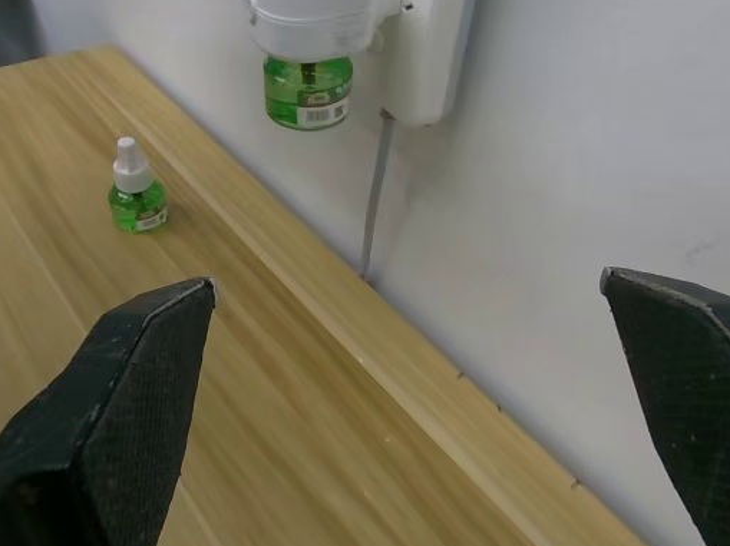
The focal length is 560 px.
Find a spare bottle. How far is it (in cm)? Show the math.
Location: (134, 192)
Edges: (123, 136), (145, 231)
Size in the image = sqrt((145 - 123)^2 + (231 - 136)^2) = 98 px
Actual size ≈ 8.3 cm
Depth = focal length * actual size / size in the image = 560 * 8.3 / 98 = 47.4 cm
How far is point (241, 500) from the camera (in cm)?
33.0
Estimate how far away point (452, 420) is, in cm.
37.7
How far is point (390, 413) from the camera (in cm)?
37.7
